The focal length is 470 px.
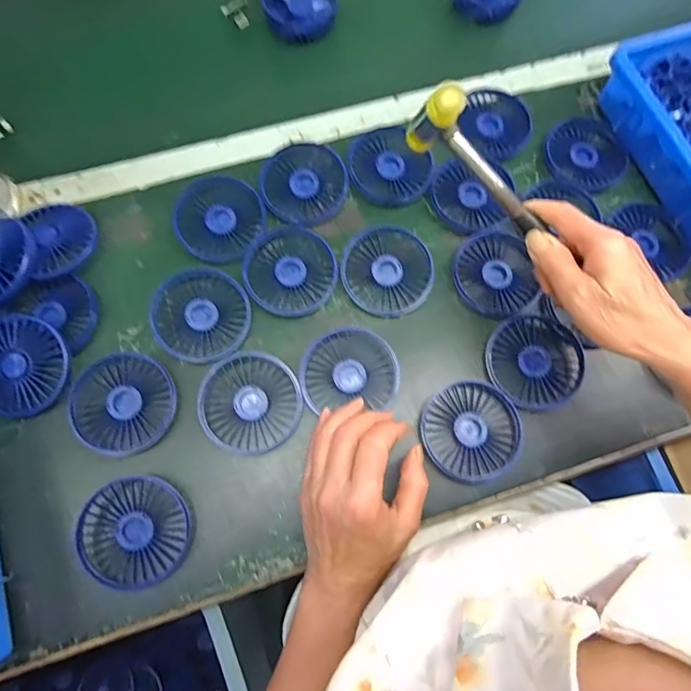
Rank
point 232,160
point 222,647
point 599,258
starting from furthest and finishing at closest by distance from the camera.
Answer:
1. point 222,647
2. point 232,160
3. point 599,258

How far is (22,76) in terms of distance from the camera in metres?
0.64

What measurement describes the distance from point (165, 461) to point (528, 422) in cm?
32.8

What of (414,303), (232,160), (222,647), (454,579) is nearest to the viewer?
(454,579)

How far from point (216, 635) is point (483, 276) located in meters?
0.57

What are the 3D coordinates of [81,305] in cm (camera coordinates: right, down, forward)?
(-24.6, -3.7, 43.7)

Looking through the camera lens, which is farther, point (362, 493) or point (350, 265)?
point (350, 265)

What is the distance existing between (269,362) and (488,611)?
0.26 meters

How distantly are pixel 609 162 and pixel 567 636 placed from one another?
0.47m

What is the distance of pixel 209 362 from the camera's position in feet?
1.42

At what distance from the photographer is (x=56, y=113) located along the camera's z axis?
26.22 inches

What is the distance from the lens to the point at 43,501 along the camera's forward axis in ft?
1.31

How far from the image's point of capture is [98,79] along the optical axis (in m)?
0.70

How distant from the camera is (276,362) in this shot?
42.3cm

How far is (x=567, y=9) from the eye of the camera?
799 mm

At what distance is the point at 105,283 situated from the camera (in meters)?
0.45

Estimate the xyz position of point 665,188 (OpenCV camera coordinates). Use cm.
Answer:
(32.8, -16.1, 48.2)

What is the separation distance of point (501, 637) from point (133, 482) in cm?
30.3

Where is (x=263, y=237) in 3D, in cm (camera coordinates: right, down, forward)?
(-8.1, -10.7, 46.4)

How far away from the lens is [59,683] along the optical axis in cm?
69.7

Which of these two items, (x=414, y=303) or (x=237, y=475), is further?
(x=414, y=303)

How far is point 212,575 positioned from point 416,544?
6.90 inches

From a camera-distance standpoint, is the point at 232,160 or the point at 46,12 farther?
the point at 46,12
